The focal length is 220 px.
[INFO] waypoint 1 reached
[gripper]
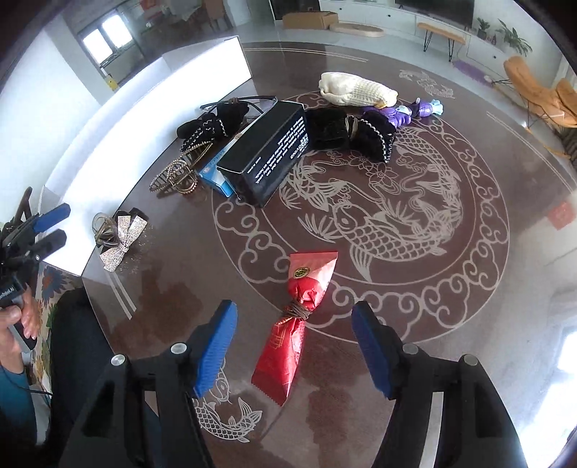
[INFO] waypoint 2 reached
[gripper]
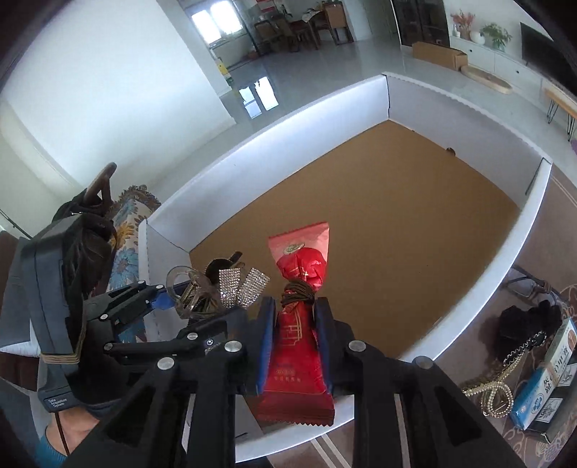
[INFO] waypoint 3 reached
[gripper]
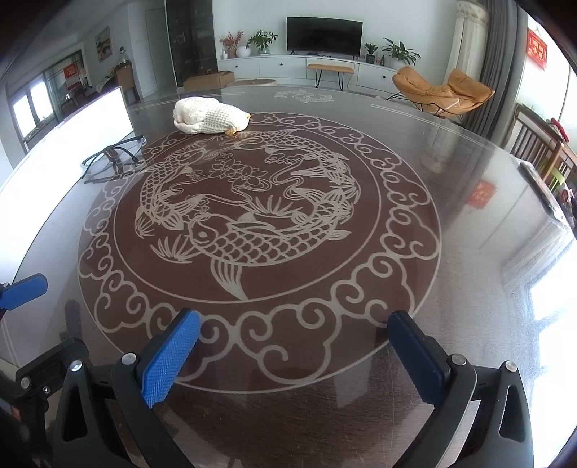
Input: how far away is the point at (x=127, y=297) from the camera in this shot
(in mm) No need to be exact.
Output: Looking through the camera, the point at (x=127, y=297) is about 117 mm away.
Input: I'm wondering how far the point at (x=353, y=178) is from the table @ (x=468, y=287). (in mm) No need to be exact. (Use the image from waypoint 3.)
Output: The table @ (x=468, y=287) and the point at (x=353, y=178) are 133 mm apart.
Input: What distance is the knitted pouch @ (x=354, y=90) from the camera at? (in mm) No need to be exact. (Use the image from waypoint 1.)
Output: The camera is separated from the knitted pouch @ (x=354, y=90) by 219 mm.
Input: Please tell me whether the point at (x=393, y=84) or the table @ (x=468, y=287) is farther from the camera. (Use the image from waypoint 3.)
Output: Comparing the point at (x=393, y=84) with the table @ (x=468, y=287), the object at greater depth is the point at (x=393, y=84).
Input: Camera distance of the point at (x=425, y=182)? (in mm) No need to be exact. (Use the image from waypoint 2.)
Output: The point at (x=425, y=182) lies at roughly 244 mm from the camera.
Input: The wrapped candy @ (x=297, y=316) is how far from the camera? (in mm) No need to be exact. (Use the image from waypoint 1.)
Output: From the lens, the wrapped candy @ (x=297, y=316) is about 158 mm away.
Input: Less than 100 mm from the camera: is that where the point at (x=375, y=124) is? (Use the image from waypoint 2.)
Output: No
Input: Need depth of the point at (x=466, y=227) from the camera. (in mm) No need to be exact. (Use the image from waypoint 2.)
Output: Measured from the camera, the point at (x=466, y=227) is 200 mm away.
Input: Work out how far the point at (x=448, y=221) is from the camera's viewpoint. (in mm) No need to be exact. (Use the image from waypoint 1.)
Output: The point at (x=448, y=221) lies at roughly 180 mm from the camera.
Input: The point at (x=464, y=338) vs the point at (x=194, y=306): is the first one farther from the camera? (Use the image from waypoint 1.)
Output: No
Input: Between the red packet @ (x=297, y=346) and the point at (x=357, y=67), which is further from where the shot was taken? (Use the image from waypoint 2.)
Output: From the camera's viewpoint, the farther of the point at (x=357, y=67) and the red packet @ (x=297, y=346) is the point at (x=357, y=67).
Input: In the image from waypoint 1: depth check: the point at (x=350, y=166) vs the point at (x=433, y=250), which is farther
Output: When the point at (x=350, y=166) and the point at (x=433, y=250) are compared by camera distance, the farther is the point at (x=350, y=166).
